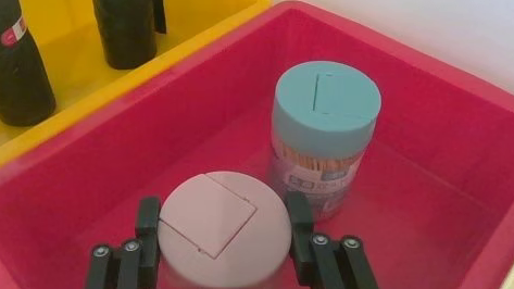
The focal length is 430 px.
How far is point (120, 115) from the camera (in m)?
0.215
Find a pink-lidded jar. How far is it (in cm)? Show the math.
Position in the image: (215, 248)
Edge pixels: (158, 230), (290, 230)
Size in the image = 290 - 158 = 132 px
Physical size ≈ 4.9 cm
Distance from the camera = focal length · physical size / size in the image = 430 · 4.9 / 132 = 16.0 cm
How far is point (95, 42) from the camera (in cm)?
36.7
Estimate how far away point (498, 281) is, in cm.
14.6
